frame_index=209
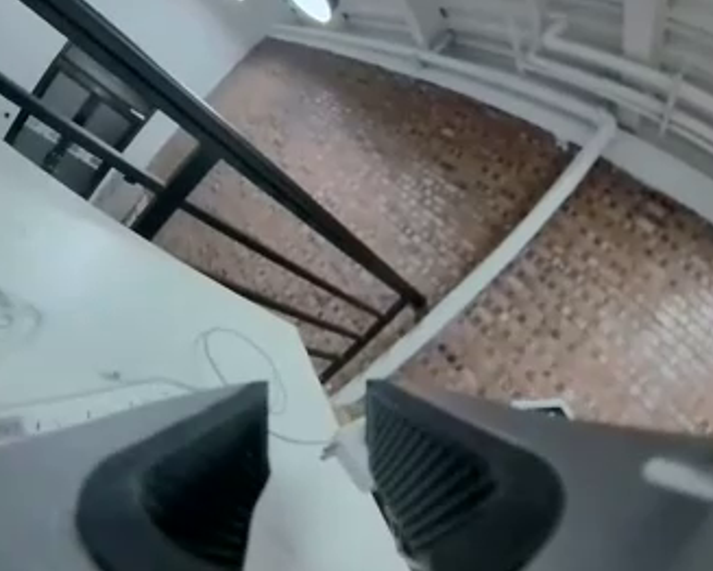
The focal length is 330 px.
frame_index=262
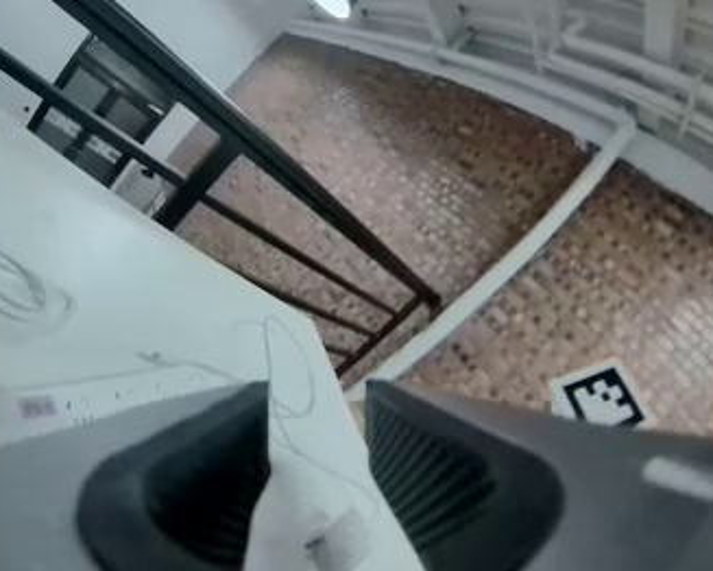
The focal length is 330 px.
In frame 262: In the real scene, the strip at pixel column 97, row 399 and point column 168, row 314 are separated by 0.17 metres, point to point.
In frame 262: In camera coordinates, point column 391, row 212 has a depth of 2.39 metres.
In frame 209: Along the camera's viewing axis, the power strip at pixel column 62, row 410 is 0.19 metres out.
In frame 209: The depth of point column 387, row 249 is 2.28 metres.
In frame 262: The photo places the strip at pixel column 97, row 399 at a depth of 0.21 metres.
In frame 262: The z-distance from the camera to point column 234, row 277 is 0.60 metres.
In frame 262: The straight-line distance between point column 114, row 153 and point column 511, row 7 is 6.02 metres.
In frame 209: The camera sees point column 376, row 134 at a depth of 2.62 metres.
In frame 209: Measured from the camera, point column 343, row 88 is 3.02 metres away.
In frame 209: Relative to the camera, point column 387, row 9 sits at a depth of 2.84 metres.
